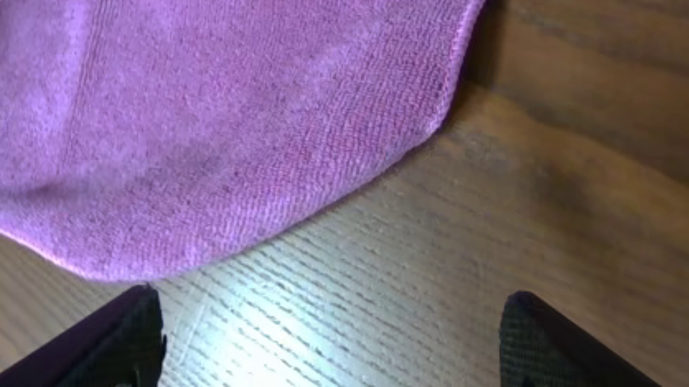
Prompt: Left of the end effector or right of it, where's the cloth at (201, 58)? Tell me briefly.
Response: To reach the cloth at (201, 58), the hand has to go left.

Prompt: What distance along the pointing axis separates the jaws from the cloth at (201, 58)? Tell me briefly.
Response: To be level with the cloth at (201, 58), the gripper must still advance 14 centimetres.

